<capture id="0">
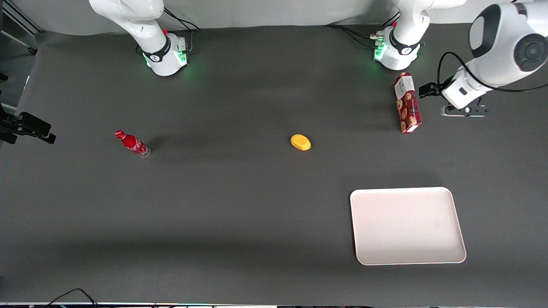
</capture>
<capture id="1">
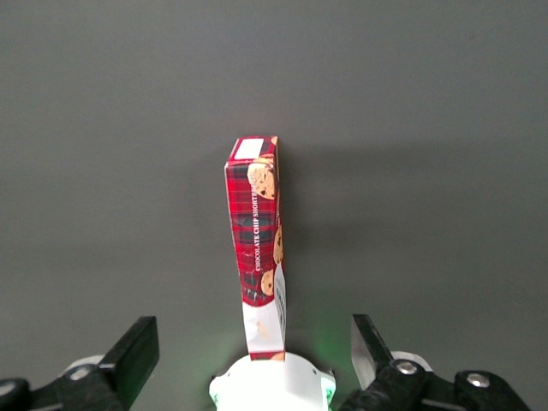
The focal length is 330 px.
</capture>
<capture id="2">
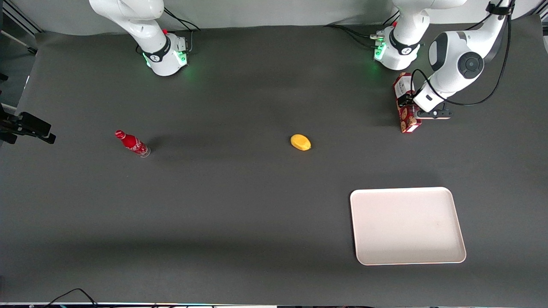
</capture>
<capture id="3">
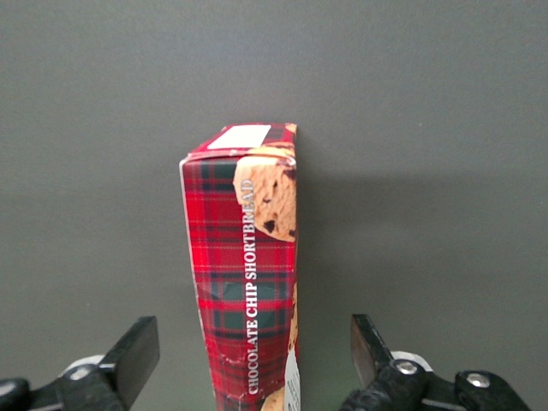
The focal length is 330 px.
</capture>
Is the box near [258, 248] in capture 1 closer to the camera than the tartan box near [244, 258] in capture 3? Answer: no
